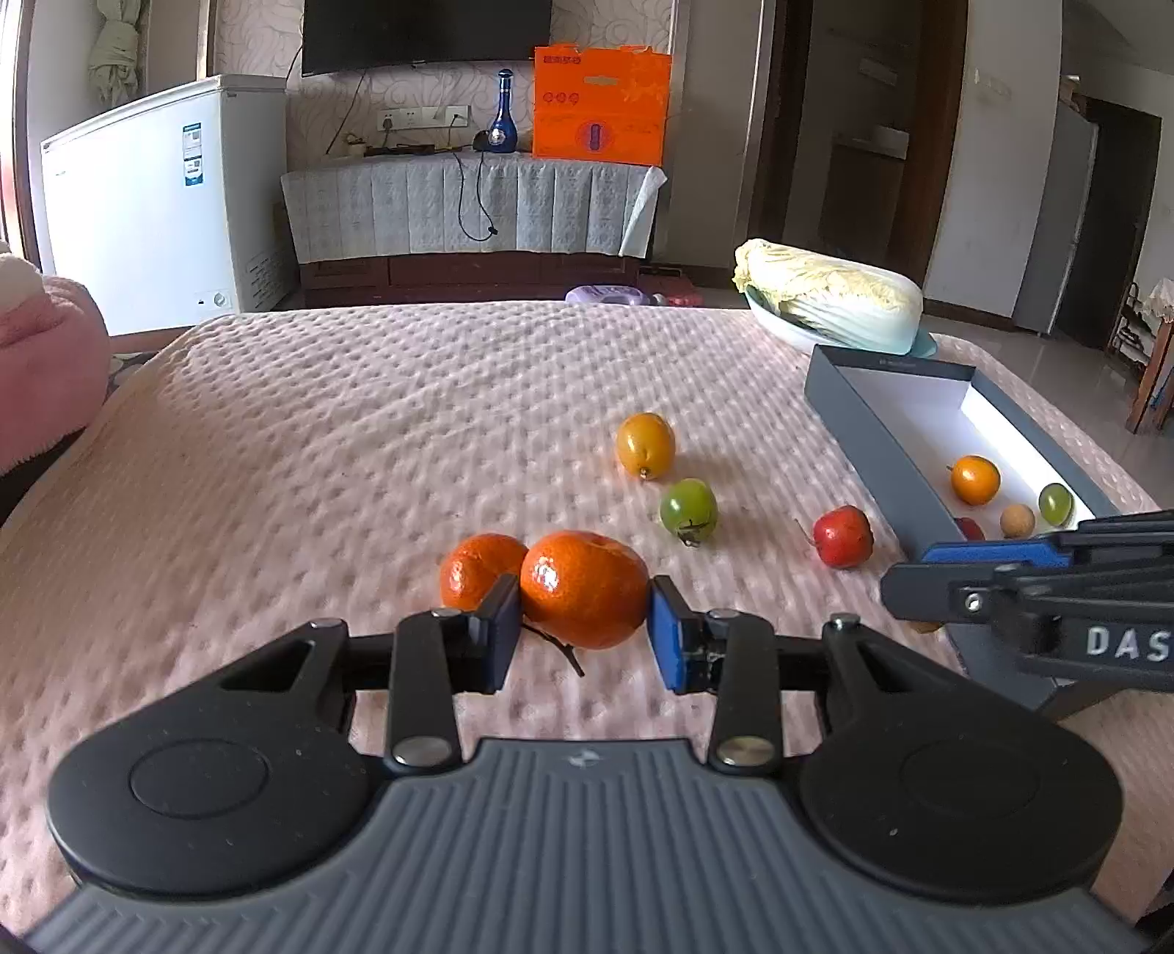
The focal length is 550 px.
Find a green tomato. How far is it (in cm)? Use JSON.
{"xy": [688, 509], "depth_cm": 25.1}
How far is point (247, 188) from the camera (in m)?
1.33
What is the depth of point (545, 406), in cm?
35.6
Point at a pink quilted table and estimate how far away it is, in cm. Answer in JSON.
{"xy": [367, 441], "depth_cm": 30.9}
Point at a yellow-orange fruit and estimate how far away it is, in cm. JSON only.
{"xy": [644, 445], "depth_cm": 28.8}
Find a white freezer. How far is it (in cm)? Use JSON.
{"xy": [155, 199], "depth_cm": 113.8}
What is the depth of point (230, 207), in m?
1.25
